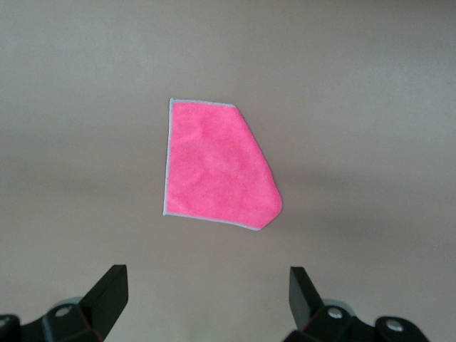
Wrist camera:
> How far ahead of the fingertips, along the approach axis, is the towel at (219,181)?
38.4 cm
